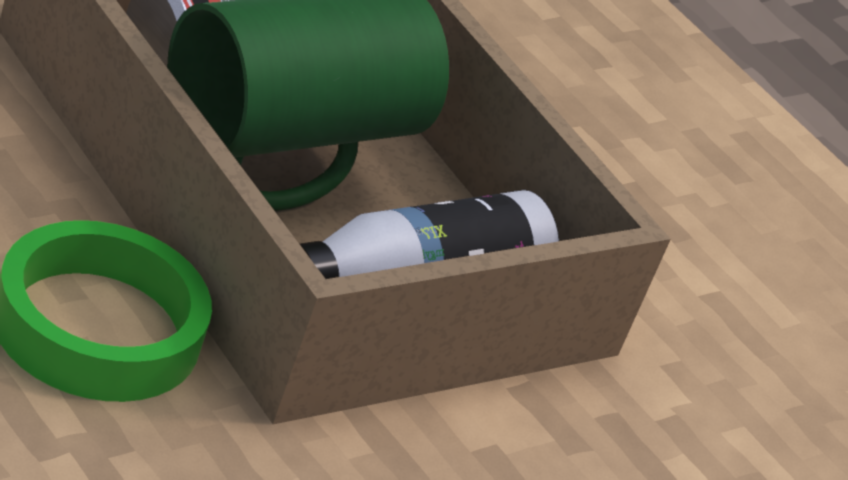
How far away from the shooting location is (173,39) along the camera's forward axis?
119.6 cm

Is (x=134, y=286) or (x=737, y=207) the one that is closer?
(x=134, y=286)

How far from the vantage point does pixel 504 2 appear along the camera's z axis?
4.797ft

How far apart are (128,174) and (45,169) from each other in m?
0.045

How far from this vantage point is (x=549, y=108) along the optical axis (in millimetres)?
1245

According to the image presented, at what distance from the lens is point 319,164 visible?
1.276 m

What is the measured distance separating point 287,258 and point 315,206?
16.1 centimetres

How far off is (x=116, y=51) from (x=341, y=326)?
19.3 cm

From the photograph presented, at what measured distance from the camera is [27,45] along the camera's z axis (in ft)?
4.153

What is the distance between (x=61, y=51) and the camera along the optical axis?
123.6 cm

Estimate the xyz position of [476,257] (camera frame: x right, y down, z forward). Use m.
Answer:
(0.024, 0.008, 1.130)

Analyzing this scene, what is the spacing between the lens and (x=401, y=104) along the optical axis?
120.2cm

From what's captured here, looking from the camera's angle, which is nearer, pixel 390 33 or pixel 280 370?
pixel 280 370

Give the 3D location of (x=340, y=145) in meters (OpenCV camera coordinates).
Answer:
(-0.041, -0.047, 1.241)

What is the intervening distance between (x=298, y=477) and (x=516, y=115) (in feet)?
0.827

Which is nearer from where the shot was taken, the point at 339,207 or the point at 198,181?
the point at 198,181

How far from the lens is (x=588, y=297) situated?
3.879ft
